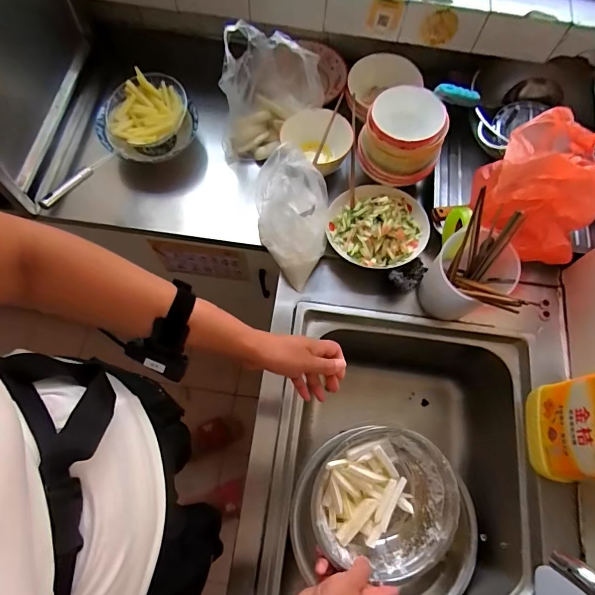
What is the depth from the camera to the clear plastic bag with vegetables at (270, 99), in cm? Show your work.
Opposite edges: (242, 19), (242, 161)
Real span across the view ≈ 27.8 cm
Apparent span = 161 - 19 = 142 px
Focal length ≈ 390 px
Distance from the camera = focal length · real span / apparent span = 390 · 27.8 / 142 = 76.4 cm
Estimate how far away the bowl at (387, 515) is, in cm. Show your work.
Opposite edges: (384, 426), (384, 583)
Real span across the view ≈ 20.2 cm
Apparent span = 583 - 426 = 157 px
Distance from the camera = focal length · real span / apparent span = 390 · 20.2 / 157 = 50.2 cm
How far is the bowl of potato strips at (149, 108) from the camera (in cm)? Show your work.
Opposite edges: (136, 66), (136, 161)
Real span across the view ≈ 20.4 cm
Apparent span = 161 - 66 = 95 px
Distance from the camera = focal length · real span / apparent span = 390 · 20.4 / 95 = 83.7 cm
